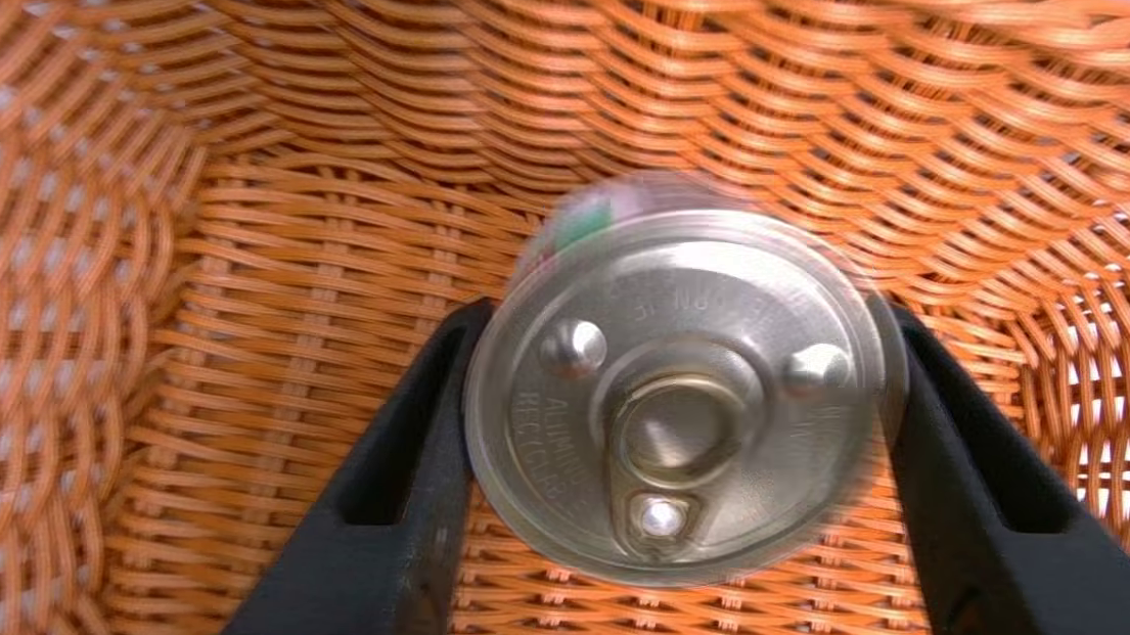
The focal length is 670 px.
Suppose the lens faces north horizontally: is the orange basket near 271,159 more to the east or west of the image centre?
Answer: West
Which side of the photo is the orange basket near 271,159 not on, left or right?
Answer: Right
